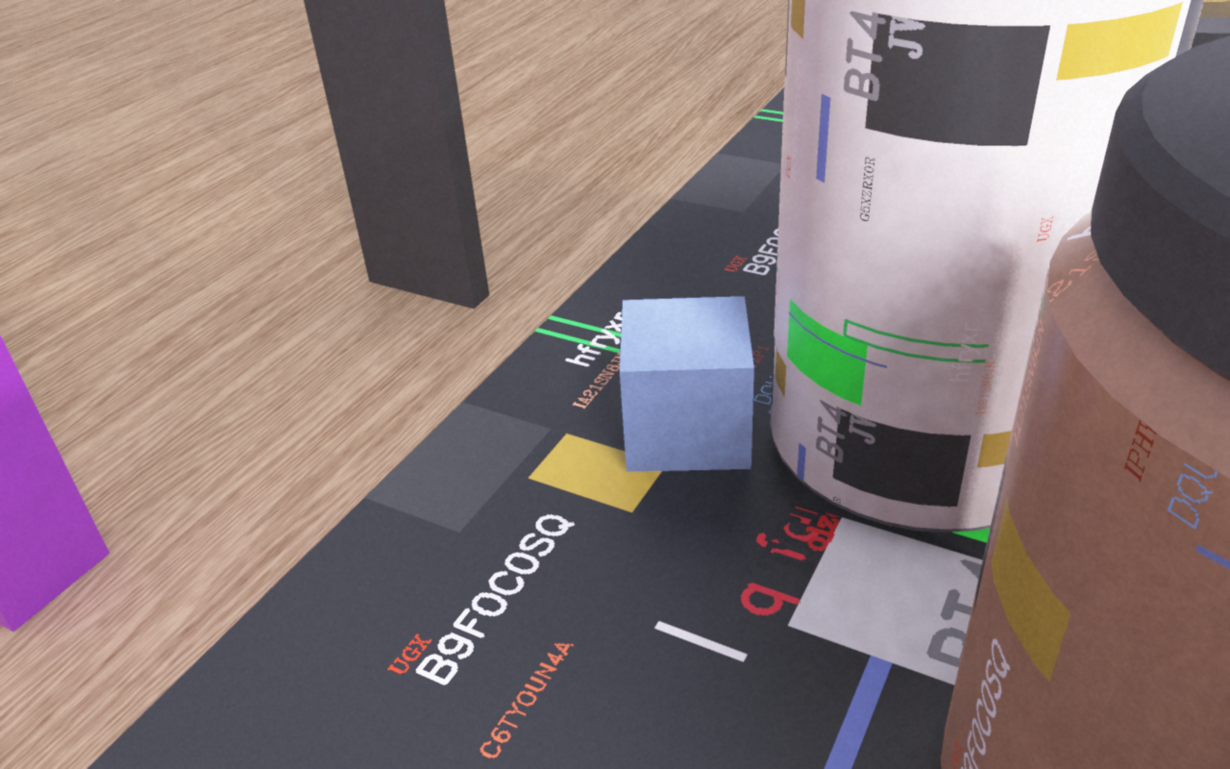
closer one (the cube @ 686,384, pixel 1004,346): pixel 1004,346
distance from camera to pixel 996,635 (inches): 5
d(pixel 910,264, pixel 1185,40) (inches): 2
